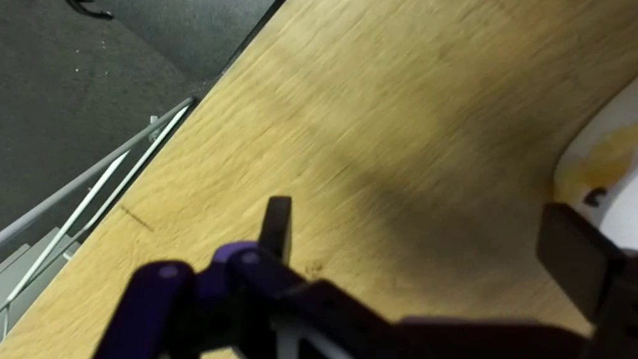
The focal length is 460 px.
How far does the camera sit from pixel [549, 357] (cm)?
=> I'd estimate 8.7 centimetres.
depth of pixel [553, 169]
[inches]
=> Around 10.3 inches.
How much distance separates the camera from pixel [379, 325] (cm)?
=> That's 8.7 centimetres.
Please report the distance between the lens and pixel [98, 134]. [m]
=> About 1.330 metres from the camera.
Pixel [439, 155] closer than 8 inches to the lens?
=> No.
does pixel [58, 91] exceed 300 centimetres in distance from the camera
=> No.
